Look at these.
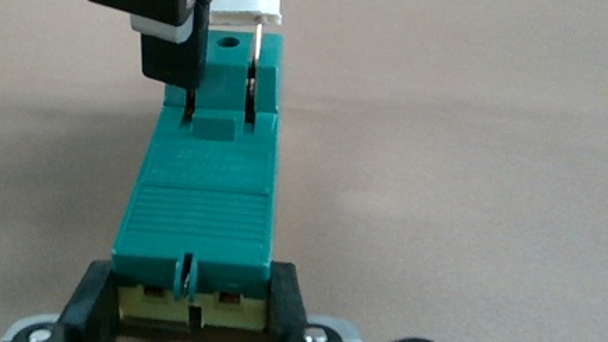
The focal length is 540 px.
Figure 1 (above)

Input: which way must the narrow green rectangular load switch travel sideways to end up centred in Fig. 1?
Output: right
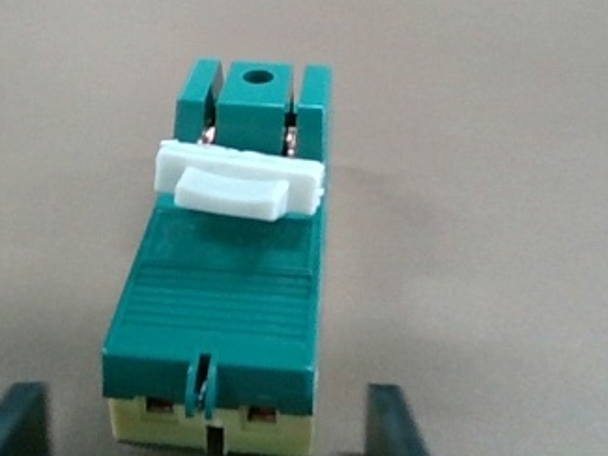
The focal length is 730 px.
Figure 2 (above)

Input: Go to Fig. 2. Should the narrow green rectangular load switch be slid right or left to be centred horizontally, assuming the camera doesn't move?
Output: right
